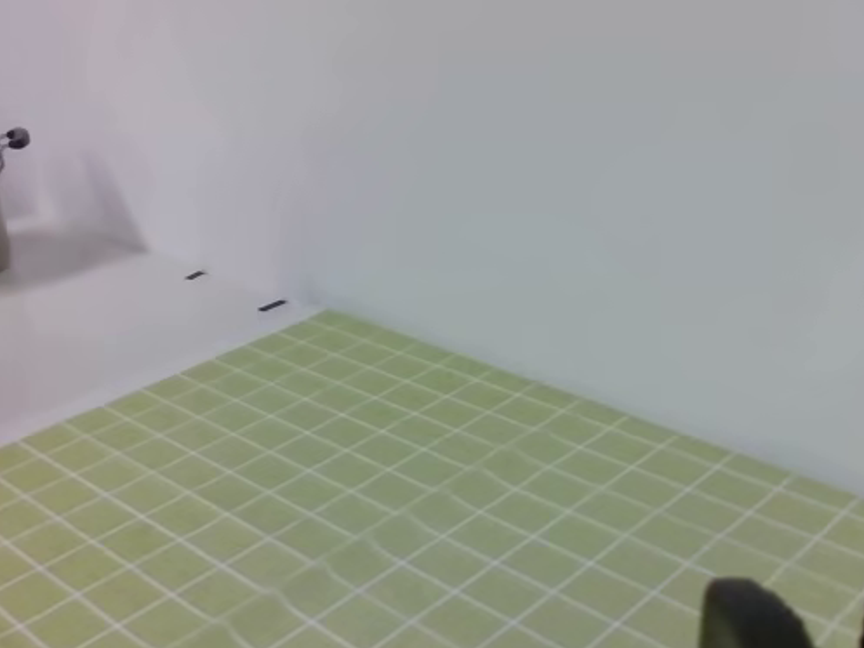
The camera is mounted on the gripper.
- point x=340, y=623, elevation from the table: 0.0 in
